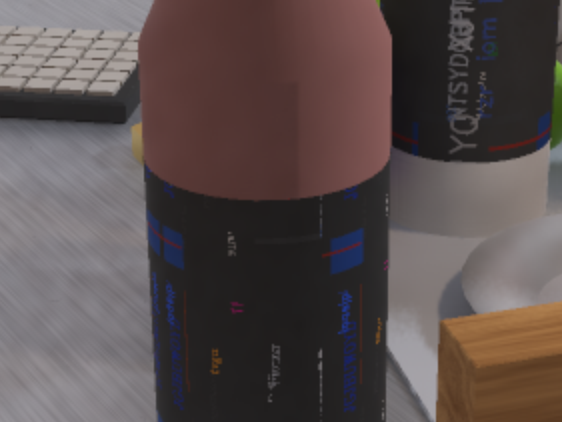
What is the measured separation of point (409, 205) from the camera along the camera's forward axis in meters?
0.764

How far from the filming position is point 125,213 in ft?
2.613

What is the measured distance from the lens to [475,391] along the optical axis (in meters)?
0.548

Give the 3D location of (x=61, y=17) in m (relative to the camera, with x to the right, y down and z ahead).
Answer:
(-0.155, -0.137, 1.098)

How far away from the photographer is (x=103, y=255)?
75.2 centimetres

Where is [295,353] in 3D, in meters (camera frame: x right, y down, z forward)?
(0.004, 0.043, 0.465)

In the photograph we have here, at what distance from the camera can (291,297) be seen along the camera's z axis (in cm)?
45.7

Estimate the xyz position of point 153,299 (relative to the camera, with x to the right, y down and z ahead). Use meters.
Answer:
(-0.040, 0.028, 0.487)

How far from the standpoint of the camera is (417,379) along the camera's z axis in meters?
0.636

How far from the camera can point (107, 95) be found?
912mm

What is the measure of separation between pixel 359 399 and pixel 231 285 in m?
0.061

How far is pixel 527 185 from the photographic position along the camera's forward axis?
29.81 inches

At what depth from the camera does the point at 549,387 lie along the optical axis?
556 millimetres
